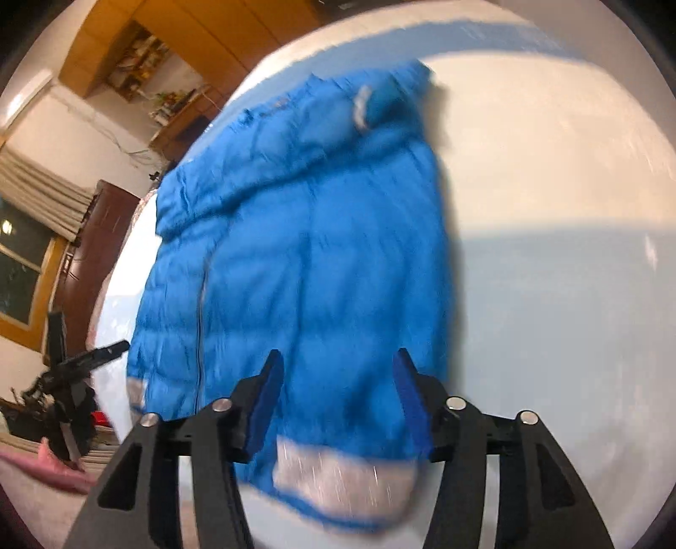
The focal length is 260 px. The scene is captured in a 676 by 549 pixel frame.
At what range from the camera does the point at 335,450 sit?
13.4 cm

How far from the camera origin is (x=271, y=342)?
0.617 ft

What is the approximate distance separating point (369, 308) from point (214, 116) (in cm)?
284.3

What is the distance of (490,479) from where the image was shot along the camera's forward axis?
10.8 centimetres

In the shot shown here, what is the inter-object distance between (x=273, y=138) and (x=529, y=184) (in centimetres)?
28.1

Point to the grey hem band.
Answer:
(342, 477)

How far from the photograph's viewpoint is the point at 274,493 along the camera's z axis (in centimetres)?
14.5

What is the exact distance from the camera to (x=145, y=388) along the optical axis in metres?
0.267

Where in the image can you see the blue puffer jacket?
[304,261]

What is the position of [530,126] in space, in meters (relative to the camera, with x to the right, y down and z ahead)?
(0.198, -0.165, 0.171)

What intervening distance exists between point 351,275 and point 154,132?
140.34 inches

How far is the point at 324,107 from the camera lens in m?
0.248

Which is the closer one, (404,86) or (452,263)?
(452,263)

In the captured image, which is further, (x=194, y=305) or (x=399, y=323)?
(x=194, y=305)

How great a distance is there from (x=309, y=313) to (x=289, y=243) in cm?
6.7

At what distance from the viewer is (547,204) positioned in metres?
0.147

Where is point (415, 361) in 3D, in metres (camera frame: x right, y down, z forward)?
(0.043, 0.040, 0.133)

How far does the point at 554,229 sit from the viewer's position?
14.0 centimetres

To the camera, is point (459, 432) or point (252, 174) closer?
point (459, 432)
